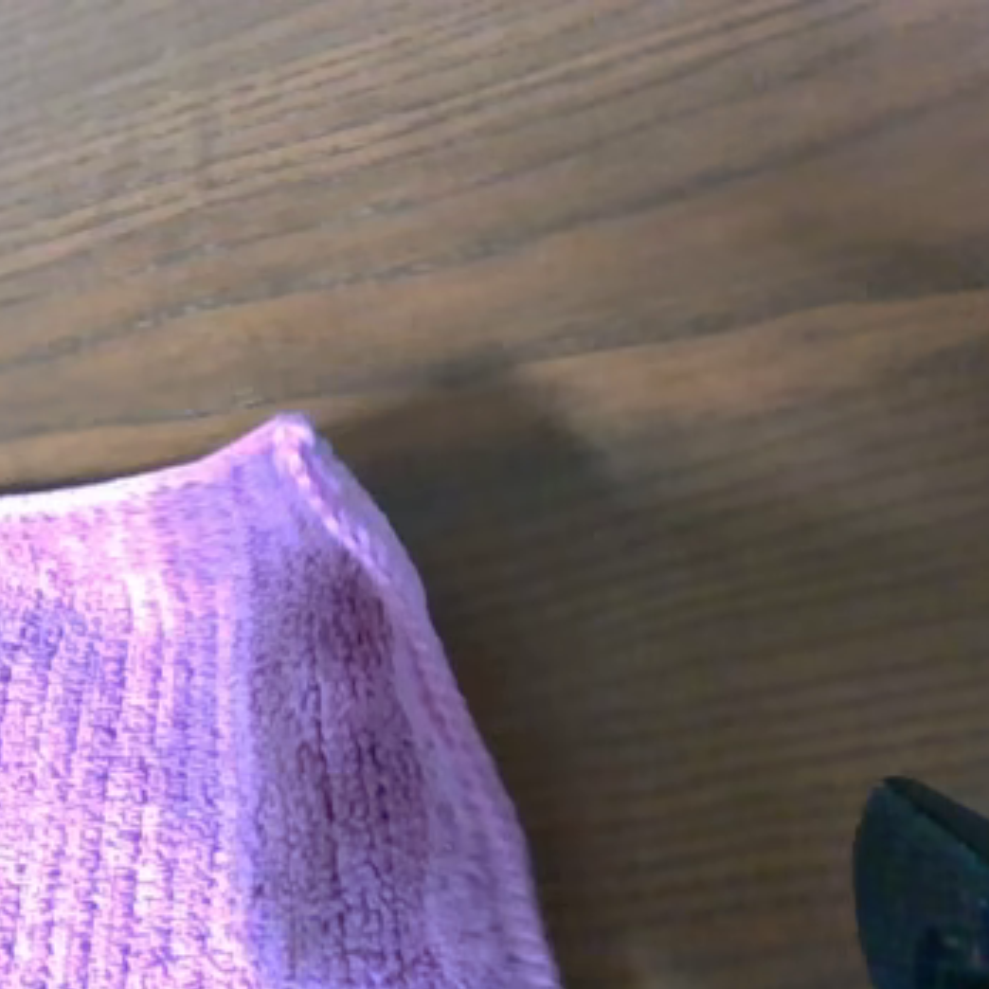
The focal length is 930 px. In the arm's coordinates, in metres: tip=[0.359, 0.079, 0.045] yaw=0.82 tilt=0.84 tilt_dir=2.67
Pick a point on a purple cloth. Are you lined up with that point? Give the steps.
Purple cloth: pixel (143, 640)
Where the gripper would land if lowered straight down: (499, 852)
Gap right in the picture ≈ -0.065 m
Gap up in the picture ≈ 0.035 m
Picture right, in the arm's axes = (cos(yaw), sin(yaw)) = (cos(0.82), sin(0.82)) = (0.682, 0.731)
Picture up, in the arm's axes = (-sin(yaw), cos(yaw)) = (-0.731, 0.682)
Move = gap right * picture right + gap up * picture up = -0.065 * (0.682, 0.731) + 0.035 * (-0.731, 0.682) = (-0.070, -0.024) m
Goal = tip + move = (0.359, 0.079) + (-0.070, -0.024) = (0.289, 0.055) m
Distance to move = sqrt((-0.070)^2 + (-0.024)^2) = 0.074 m
Lined up (within 0.02 m)? 0.074 >= 0.02, so no
